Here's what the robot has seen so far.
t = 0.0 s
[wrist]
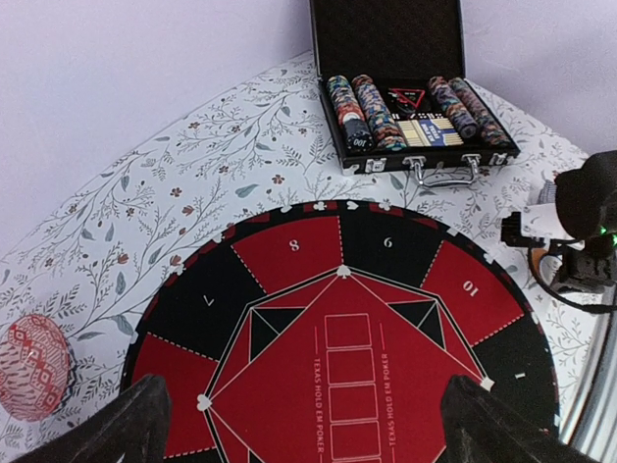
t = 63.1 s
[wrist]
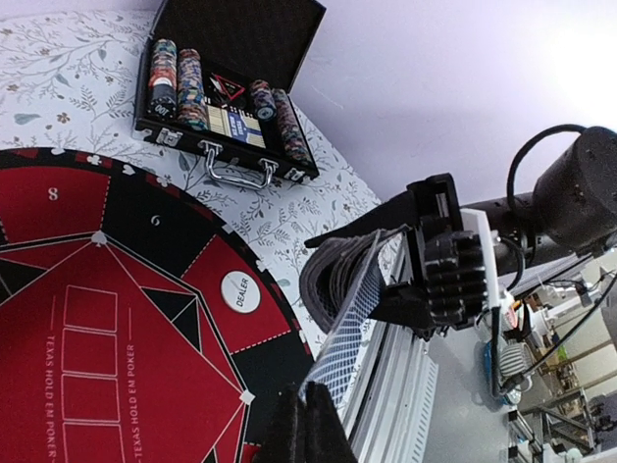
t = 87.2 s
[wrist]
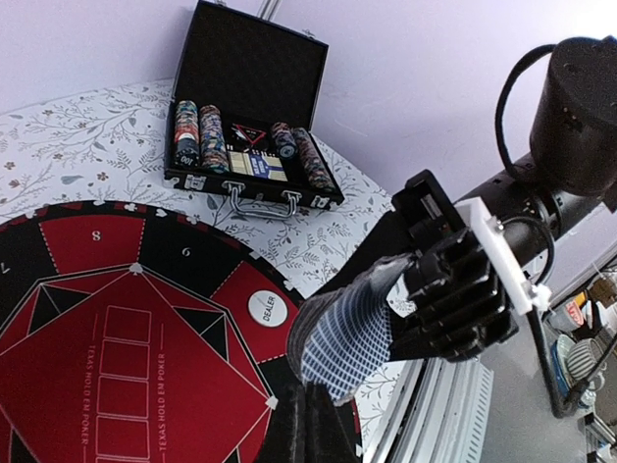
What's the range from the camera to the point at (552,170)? roughly 13.4 cm
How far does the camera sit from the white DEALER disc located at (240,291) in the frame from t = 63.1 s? roughly 34.6 cm
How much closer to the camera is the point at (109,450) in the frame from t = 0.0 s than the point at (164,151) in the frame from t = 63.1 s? 31.7 cm
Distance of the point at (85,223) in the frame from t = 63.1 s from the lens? roughly 26.1 cm
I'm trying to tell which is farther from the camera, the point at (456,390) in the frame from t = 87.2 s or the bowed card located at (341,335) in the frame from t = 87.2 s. the point at (456,390) in the frame from t = 87.2 s
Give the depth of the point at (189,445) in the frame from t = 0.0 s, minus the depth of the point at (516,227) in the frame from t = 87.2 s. 10.5 cm
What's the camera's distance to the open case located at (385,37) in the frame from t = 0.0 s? roughly 51.8 cm
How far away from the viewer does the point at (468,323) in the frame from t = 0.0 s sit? roughly 33.0 cm
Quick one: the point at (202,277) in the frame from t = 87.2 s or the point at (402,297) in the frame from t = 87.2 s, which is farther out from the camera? the point at (402,297) in the frame from t = 87.2 s
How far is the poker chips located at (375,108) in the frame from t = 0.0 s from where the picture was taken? roughly 47.0 cm
